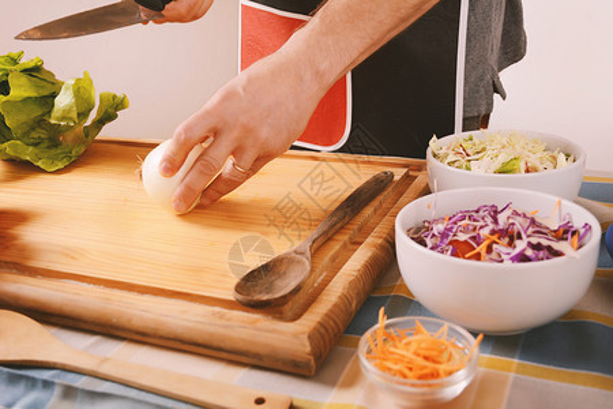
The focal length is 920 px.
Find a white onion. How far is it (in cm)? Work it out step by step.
Position in the image: (164, 183)
Edges: (155, 202), (169, 141)
Span in pixels = sqrt((169 - 155)**2 + (202 - 141)**2) = 63 px
True span ~ 6.5 cm
Distance from the camera = focal length * true span / span in pixels = 920 * 6.5 / 63 = 94.9 cm
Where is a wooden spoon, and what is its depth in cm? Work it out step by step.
Position in the image: (299, 258)
Edges: (244, 304), (393, 172)
Span in pixels = sqrt((393 - 244)**2 + (304 - 172)**2) = 199 px
True span ~ 16.7 cm
Distance from the camera = focal length * true span / span in pixels = 920 * 16.7 / 199 = 77.2 cm
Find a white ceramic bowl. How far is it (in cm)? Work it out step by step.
Position in the image: (493, 281)
Edges: (398, 254), (591, 278)
Span in pixels = sqrt((591 - 398)**2 + (278 - 254)**2) = 194 px
True span ~ 14.5 cm
Distance from the camera = focal length * true span / span in pixels = 920 * 14.5 / 194 = 68.8 cm
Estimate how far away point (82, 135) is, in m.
1.181
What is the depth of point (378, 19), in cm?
94.5
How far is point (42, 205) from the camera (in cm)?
100.7
